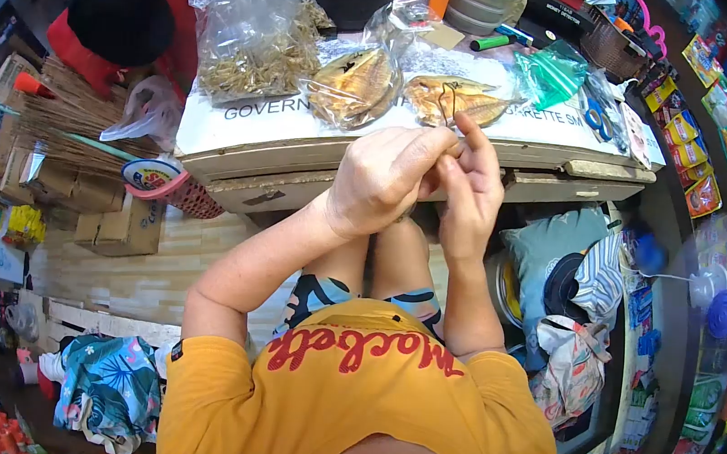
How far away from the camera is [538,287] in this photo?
558mm

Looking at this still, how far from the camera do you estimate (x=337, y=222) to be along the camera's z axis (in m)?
0.239

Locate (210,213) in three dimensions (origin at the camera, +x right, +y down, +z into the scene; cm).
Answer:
(-59.6, -5.6, 97.1)

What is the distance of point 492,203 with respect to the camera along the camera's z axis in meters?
0.212

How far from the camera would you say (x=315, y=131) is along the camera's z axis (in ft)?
1.008

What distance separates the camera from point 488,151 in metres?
0.212

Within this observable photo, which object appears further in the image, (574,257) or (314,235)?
(574,257)

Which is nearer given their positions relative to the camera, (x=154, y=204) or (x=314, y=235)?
(x=314, y=235)

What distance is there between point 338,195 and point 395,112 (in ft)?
0.534

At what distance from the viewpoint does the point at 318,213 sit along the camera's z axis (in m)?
0.249

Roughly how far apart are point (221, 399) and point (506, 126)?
0.448 meters

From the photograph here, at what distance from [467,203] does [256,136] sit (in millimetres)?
250

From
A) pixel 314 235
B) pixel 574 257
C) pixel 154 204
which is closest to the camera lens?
pixel 314 235

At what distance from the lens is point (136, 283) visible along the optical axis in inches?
36.16

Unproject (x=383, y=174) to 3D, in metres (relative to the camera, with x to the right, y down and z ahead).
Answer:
(0.013, -0.035, 0.185)

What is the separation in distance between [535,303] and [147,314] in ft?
4.778

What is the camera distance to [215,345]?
0.225 metres

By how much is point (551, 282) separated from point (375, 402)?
54.8cm

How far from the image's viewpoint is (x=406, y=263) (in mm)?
557

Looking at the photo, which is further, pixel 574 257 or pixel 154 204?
pixel 154 204

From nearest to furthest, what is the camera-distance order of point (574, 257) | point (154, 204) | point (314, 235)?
point (314, 235) < point (574, 257) < point (154, 204)

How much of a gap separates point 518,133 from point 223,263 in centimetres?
41.5

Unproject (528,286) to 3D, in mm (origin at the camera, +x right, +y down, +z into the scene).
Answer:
(400, 142, 577)
